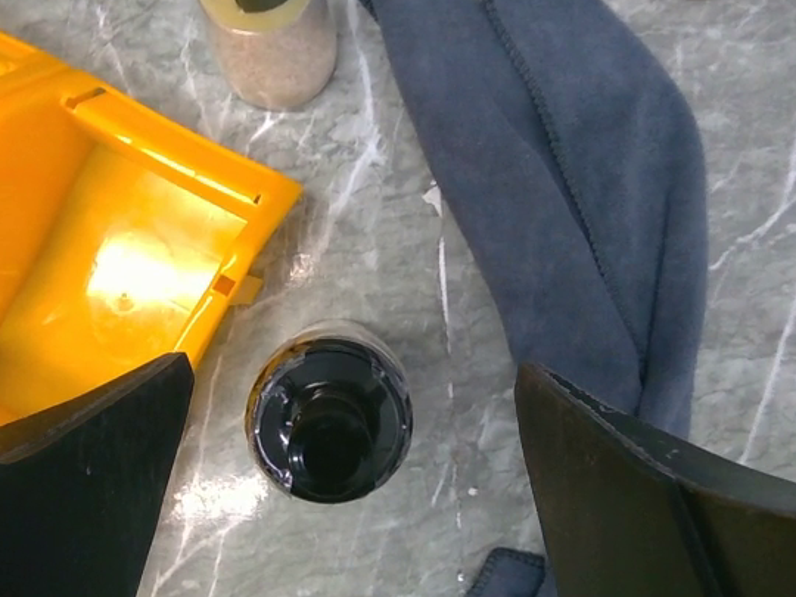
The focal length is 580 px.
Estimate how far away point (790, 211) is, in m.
0.318
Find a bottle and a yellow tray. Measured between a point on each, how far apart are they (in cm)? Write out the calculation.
Bottle: pixel (329, 413), depth ≈ 17.2 cm
Yellow tray: pixel (84, 236), depth ≈ 29.6 cm
Gap across the image ≈ 15.2 cm
Depth gap = 29.6 − 17.2 = 12.4 cm
Total distance = √(gap across the image² + depth gap²) = √(15.2² + 12.4²) = 19.6 cm
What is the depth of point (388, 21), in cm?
28.6
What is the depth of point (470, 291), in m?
0.309
